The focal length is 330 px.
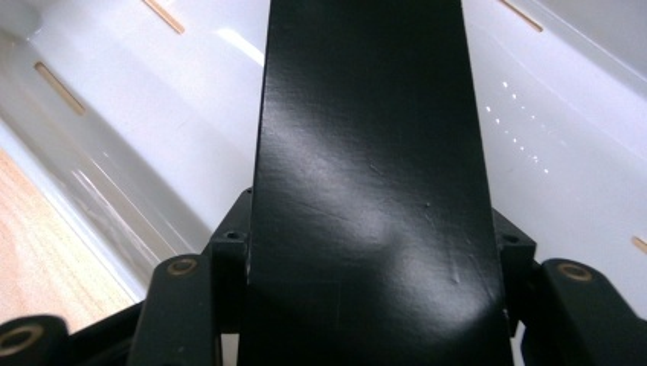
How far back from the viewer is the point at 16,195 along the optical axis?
0.14 meters

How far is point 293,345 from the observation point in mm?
63

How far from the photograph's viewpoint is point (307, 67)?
0.08 metres

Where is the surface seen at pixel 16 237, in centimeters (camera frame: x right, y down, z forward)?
(-12.4, 2.2, 13.3)

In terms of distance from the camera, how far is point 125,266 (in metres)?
0.13

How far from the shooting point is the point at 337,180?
2.90 inches

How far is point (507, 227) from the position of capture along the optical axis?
78 mm

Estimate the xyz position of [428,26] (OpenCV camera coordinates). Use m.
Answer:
(0.027, -0.041, 0.086)

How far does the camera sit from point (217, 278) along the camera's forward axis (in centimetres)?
7.0

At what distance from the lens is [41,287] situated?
12.9 cm

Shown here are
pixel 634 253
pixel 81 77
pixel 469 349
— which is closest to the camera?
pixel 469 349

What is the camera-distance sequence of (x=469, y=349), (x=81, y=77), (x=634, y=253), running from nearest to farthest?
1. (x=469, y=349)
2. (x=634, y=253)
3. (x=81, y=77)

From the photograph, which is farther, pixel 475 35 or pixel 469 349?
pixel 475 35

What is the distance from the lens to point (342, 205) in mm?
72

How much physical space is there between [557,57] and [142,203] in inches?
7.62

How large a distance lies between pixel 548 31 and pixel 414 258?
14.8 cm

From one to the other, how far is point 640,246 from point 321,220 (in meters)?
0.14

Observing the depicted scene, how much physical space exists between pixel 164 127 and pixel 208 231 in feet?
0.17

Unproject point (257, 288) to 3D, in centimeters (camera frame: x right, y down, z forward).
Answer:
(-1.3, 2.1, 6.7)

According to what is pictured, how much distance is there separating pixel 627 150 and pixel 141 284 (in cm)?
20.7

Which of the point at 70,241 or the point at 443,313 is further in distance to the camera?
the point at 70,241

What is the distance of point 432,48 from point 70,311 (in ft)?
0.51

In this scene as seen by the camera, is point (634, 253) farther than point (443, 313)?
Yes
